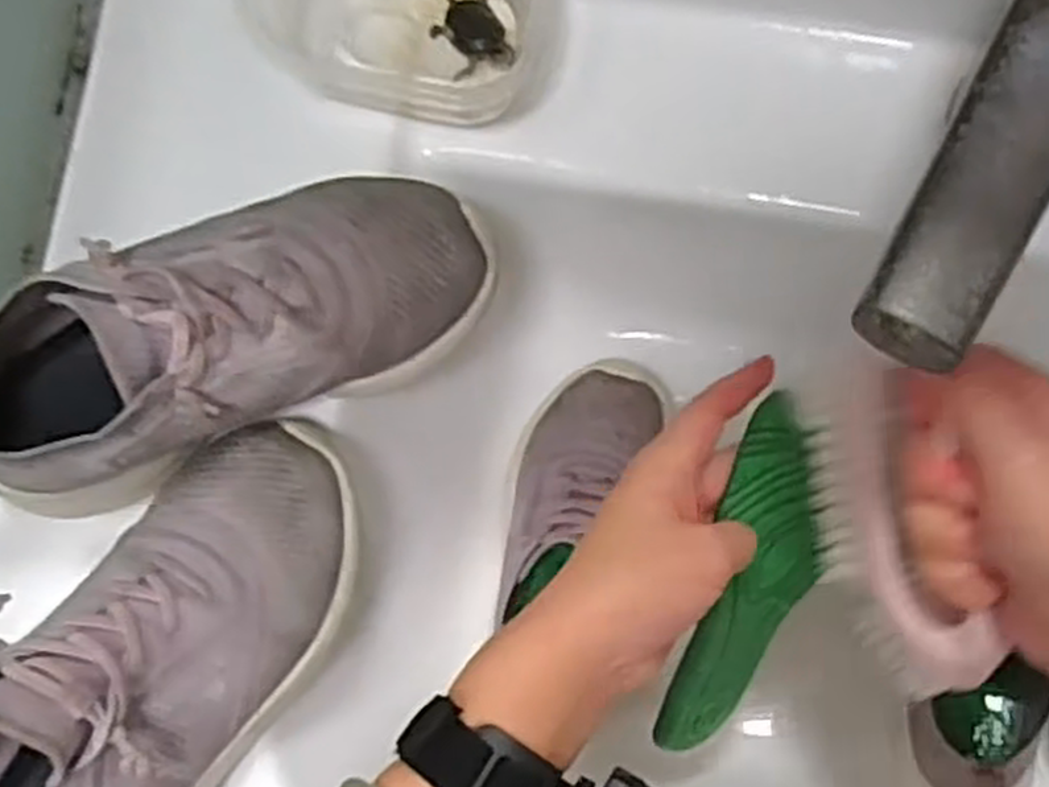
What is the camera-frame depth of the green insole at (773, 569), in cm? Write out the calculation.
Edges: (787, 391), (681, 754)
Physical span across the view ~ 16.1 cm
Span in the image = sqrt((787 - 681)**2 + (754 - 391)**2) = 378 px
Focal length ~ 1040 px
Depth = focal length * physical span / span in the image = 1040 * 16.1 / 378 = 44.3 cm
